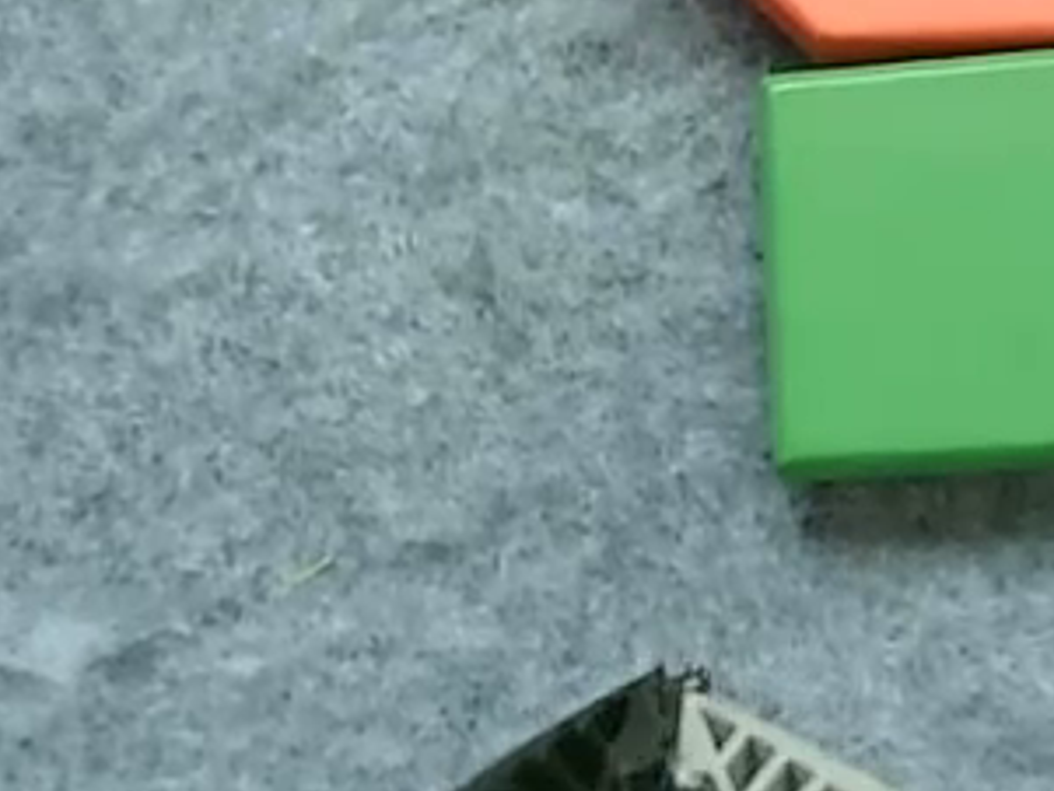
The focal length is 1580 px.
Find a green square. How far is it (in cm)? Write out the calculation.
Pixel: (978, 246)
Edge pixels: (967, 62), (989, 467)
Apparent span = √((989 − 967)² + (467 − 62)²) = 406 px
True span ≈ 3.4 cm
Depth = focal length × true span / apparent span = 1580 × 3.4 / 406 = 13.2 cm
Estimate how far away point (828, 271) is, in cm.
13.2
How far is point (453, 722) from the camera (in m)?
0.142
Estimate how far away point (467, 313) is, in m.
0.147
